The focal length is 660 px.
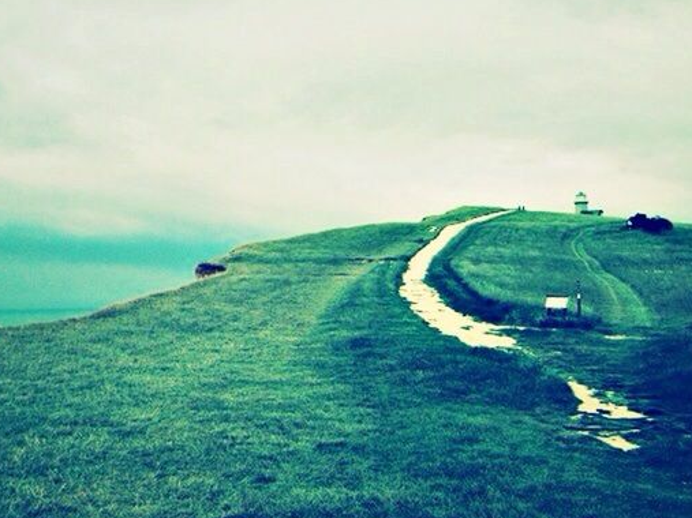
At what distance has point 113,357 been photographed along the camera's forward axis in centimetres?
2564

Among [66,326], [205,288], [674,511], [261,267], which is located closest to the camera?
[674,511]

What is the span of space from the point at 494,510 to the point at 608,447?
543 centimetres

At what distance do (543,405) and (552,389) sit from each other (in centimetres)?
166

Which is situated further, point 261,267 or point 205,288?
point 261,267

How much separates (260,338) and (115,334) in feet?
21.8

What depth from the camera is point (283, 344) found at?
1142 inches

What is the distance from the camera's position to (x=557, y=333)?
32863mm

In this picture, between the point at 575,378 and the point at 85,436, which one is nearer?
the point at 85,436

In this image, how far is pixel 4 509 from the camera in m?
12.4

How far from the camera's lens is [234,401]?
20.2 metres

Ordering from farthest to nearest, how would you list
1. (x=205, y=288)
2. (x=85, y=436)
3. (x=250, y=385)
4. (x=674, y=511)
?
1. (x=205, y=288)
2. (x=250, y=385)
3. (x=85, y=436)
4. (x=674, y=511)

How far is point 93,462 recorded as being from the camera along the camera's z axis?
48.7ft

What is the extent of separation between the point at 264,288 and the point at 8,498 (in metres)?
32.1

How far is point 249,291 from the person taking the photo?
43634 millimetres

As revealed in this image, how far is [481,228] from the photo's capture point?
7932 cm

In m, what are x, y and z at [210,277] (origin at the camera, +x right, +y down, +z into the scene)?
(-10.27, 1.41, 49.88)

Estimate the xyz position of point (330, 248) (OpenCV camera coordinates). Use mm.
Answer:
(-1560, -1042, 67988)

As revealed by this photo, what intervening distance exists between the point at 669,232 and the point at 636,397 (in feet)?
194

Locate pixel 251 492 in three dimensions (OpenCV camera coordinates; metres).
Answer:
(-1.93, 4.80, 13.44)

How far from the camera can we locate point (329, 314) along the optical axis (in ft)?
117

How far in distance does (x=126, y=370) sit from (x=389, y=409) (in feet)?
33.3
